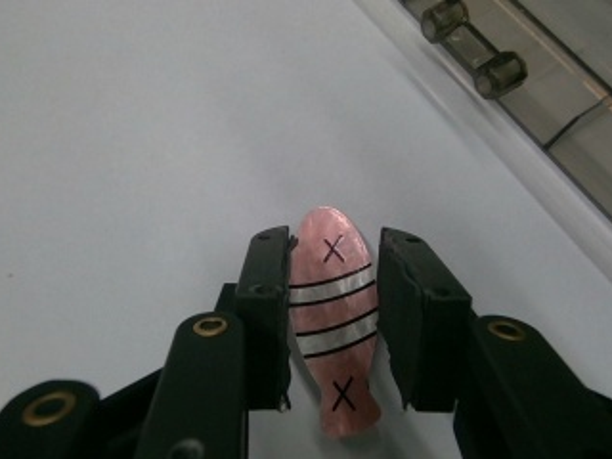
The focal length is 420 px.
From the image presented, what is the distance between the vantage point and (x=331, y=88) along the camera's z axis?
0.454 feet

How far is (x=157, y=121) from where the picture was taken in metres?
0.13

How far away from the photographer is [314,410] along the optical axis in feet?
0.30

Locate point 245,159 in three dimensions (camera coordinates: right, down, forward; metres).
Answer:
(-0.019, -0.022, 0.129)

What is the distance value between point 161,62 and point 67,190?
5.4 centimetres

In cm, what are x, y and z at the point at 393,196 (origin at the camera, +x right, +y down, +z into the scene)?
(2.6, -1.0, 12.6)

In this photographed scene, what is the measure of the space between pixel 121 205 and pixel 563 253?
13.1 centimetres

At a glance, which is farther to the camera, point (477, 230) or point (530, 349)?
point (477, 230)

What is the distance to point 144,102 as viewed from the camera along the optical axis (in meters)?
0.14

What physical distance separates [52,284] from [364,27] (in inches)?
5.16

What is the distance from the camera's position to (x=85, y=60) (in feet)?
0.46

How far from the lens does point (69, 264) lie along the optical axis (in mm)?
118

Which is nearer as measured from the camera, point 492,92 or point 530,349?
point 530,349

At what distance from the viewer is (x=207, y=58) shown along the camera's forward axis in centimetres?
14.2

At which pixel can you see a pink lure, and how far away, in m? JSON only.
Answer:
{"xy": [331, 324], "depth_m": 0.091}

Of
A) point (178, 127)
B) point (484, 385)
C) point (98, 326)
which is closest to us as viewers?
point (484, 385)

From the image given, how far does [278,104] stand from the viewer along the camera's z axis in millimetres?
136
